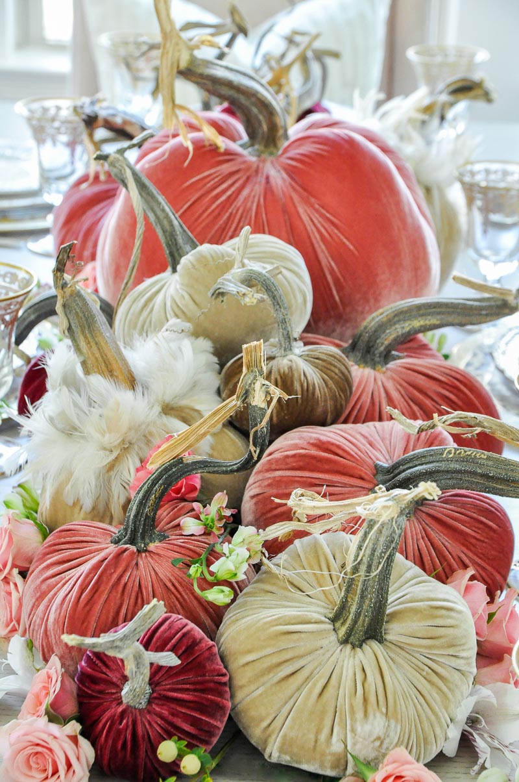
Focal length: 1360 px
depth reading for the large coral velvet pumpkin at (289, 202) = 111.7 cm
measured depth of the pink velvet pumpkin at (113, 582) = 77.8 cm
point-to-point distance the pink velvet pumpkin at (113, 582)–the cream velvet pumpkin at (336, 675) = 14.1 cm
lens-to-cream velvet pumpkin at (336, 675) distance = 72.8 cm
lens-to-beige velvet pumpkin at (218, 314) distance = 93.8 cm
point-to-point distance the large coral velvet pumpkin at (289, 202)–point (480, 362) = 31.2 cm
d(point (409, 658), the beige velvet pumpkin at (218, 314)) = 29.9 cm
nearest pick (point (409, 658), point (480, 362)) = Point (409, 658)
